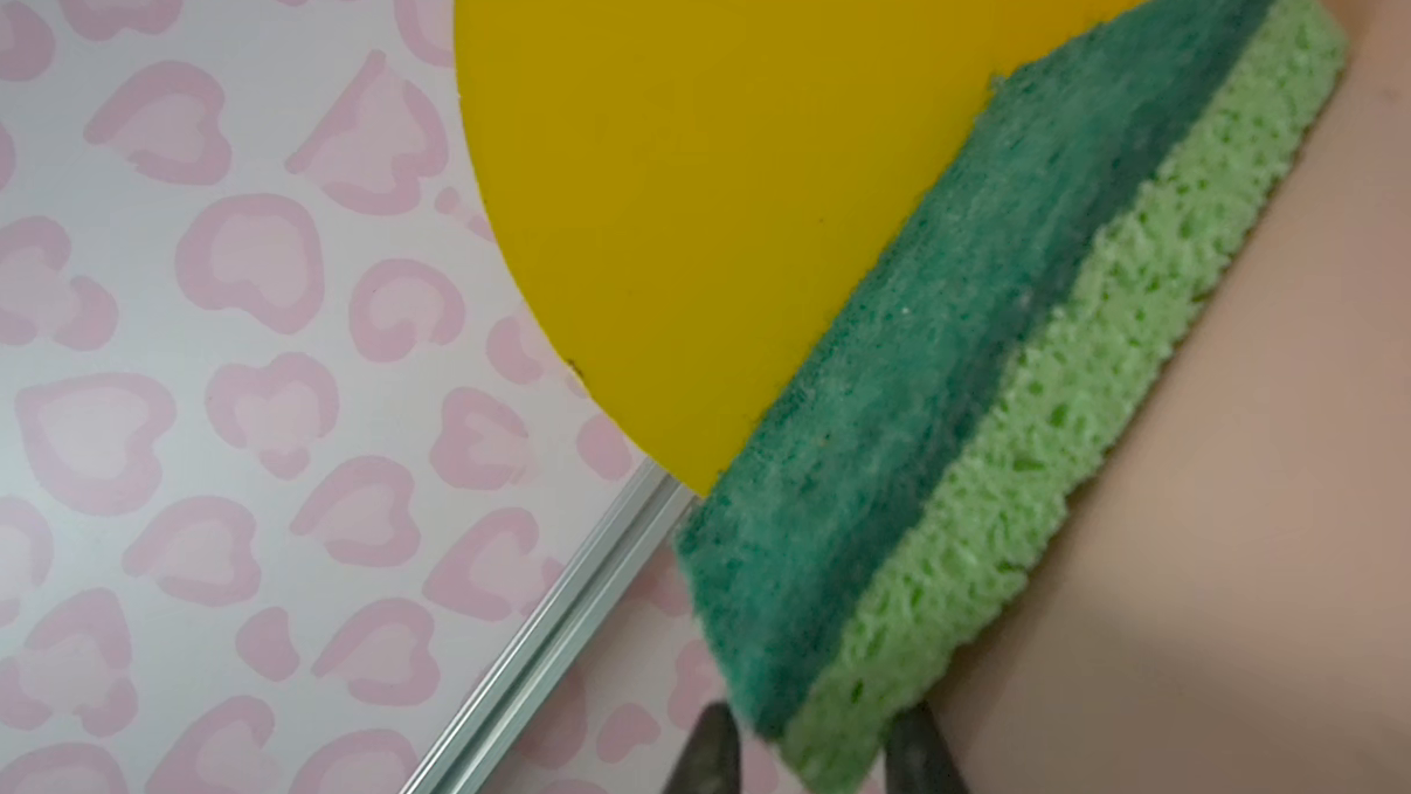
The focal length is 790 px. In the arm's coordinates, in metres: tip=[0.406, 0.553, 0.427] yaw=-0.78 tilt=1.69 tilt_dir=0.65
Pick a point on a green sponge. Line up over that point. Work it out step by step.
Green sponge: at (871, 529)
Where the gripper would land: (805, 746)
Error right in the image ~ 0.022 m
Error up in the image ~ 0.009 m
Image right, in the arm's axes = (cos(yaw), sin(yaw)) = (cos(-0.78), sin(-0.78)) = (0.711, -0.703)
Image up, in the arm's axes = (-sin(yaw), cos(yaw)) = (0.703, 0.711)
Move = error right * image right + error up * image up = 0.022 * (0.711, -0.703) + 0.009 * (0.703, 0.711) = (0.022, -0.009) m
Goal = tip + move = (0.406, 0.553) + (0.022, -0.009) = (0.428, 0.544) m
Length of the move = sqrt(0.022**2 + (-0.009)**2) = 0.024 m
Lined up before moving (within 0.02 m)? 0.024 >= 0.02, so no
